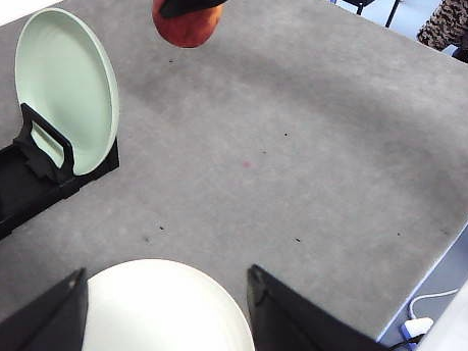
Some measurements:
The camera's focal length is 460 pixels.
Operator: How far are the fingers' ends from the cream yellow plate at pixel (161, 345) in inches?
Robot: 14.3 in.
Operator: How far to the side of the end effector does the red-and-yellow apple lie in inches?
Robot: 0.8 in right.
Operator: Robot self-check: advance 7 in in gripper direction; still short of the red-and-yellow apple? (yes/no)
Robot: Yes.
